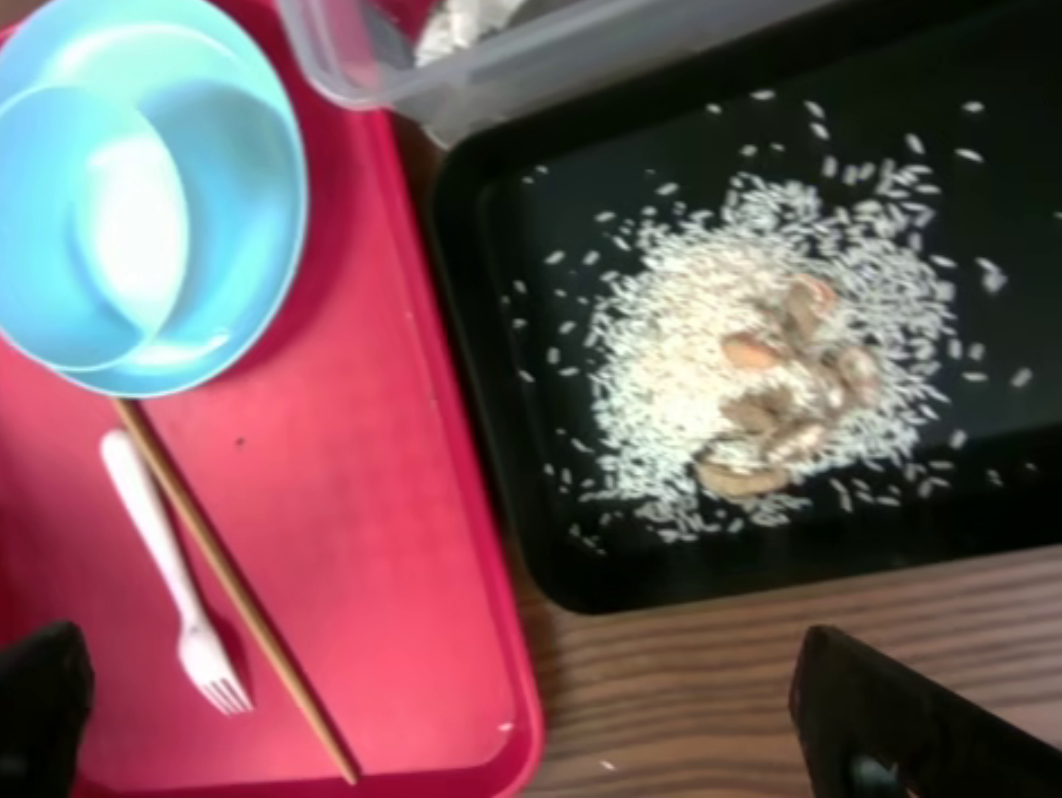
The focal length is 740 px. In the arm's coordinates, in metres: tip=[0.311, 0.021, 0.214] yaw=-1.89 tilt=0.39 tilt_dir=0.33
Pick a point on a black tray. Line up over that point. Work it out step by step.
Black tray: at (1051, 53)
Going straight down, the gripper lands at: (572, 411)
Gap right in the picture ≈ 0.157 m
Gap up in the picture ≈ 0.129 m
Picture right, in the arm's axes = (cos(yaw), sin(yaw)) = (cos(-1.89), sin(-1.89)) = (-0.314, -0.949)
Picture up, in the arm's axes = (-sin(yaw), cos(yaw)) = (0.949, -0.314)
Move = gap right × picture right + gap up × picture up = 0.157 × (-0.314, -0.949) + 0.129 × (0.949, -0.314) = (0.073, -0.189) m
New position = tip + move = (0.311, 0.021) + (0.073, -0.189) = (0.384, -0.168) m
Length of the move = √(0.073² + (-0.189)²) = 0.203 m
Lined up before moving (within 0.02 m)? 0.203 ≥ 0.02, so no
